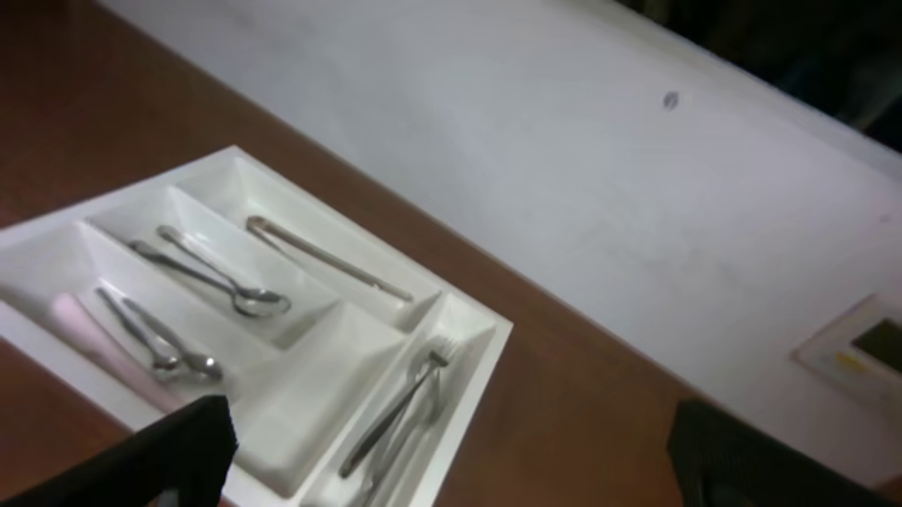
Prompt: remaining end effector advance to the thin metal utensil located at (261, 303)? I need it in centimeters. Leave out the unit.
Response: 34.5

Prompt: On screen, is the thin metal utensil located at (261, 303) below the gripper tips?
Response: no

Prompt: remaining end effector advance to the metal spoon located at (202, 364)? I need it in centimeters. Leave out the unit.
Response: 26.5

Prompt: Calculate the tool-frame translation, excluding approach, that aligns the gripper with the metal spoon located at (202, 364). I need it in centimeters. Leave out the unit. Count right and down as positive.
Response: [-22.8, 19.8]

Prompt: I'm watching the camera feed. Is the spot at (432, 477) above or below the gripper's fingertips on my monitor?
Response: below

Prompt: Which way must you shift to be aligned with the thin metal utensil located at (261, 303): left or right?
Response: left

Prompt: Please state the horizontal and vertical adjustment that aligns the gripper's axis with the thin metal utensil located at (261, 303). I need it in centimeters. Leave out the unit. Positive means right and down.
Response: [-19.9, 18.0]

